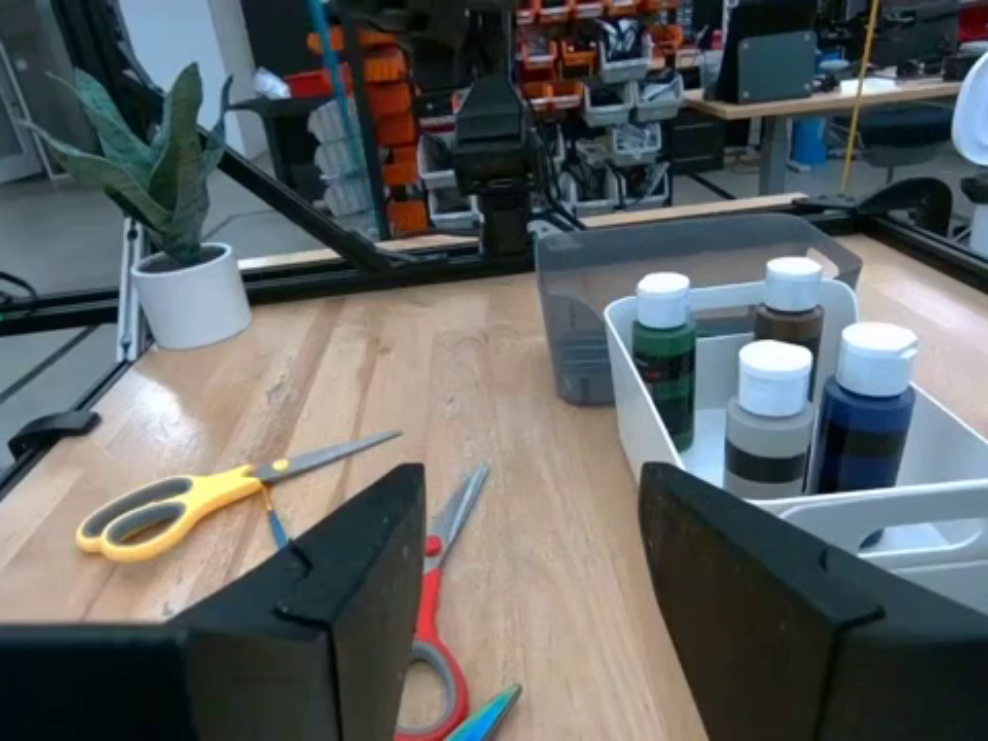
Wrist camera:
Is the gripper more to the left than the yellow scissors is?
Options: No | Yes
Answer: No
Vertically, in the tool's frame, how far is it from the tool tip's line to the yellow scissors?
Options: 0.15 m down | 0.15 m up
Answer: 0.15 m down
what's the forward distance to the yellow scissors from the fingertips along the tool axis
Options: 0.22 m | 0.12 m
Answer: 0.22 m
